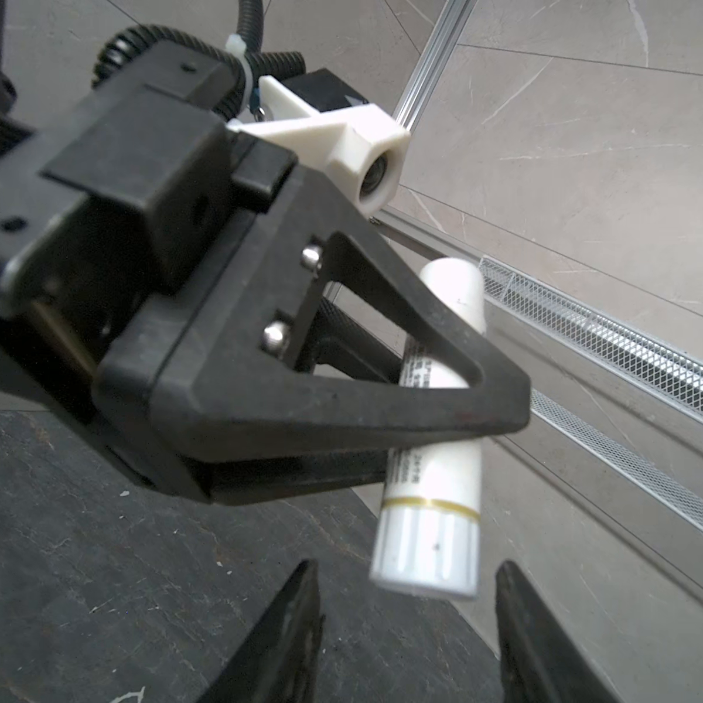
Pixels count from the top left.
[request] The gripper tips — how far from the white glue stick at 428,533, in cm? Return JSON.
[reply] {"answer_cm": 1.5}
